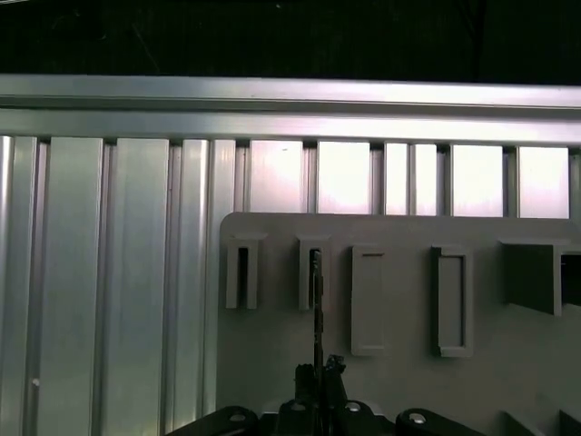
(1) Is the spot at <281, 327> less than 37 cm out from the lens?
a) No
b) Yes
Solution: b
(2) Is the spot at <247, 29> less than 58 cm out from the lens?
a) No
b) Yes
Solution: a
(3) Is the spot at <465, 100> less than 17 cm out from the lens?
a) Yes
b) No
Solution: b
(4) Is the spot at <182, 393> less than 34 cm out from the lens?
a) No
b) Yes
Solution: b
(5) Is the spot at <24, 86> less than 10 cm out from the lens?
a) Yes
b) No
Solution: b
